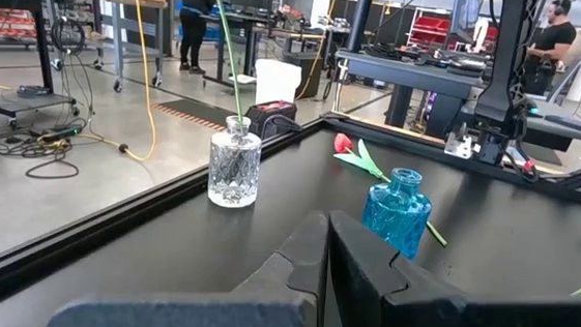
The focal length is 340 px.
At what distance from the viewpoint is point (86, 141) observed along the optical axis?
2542 millimetres

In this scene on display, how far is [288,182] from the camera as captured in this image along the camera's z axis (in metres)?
0.507

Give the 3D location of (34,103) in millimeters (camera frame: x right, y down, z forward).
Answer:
(-2067, -482, 2738)

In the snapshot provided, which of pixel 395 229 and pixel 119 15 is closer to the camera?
pixel 395 229

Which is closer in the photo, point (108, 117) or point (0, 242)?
point (0, 242)

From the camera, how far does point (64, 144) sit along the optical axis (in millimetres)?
2404

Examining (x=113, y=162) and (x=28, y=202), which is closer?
(x=28, y=202)

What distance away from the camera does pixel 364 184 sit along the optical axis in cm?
53.8

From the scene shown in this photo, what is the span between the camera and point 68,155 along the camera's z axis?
230.3 cm

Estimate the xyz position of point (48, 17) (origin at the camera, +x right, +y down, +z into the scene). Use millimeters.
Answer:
(-2015, -1220, 2818)

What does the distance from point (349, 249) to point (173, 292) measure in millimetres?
256

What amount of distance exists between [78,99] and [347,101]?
3.130 meters

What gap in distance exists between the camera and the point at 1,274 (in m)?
0.268

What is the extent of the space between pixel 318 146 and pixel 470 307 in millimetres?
634

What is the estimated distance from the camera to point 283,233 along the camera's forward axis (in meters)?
0.387

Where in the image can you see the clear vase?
(234,162)

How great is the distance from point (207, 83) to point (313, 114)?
1.633 m

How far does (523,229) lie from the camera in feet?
1.550

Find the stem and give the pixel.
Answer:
(230,53)
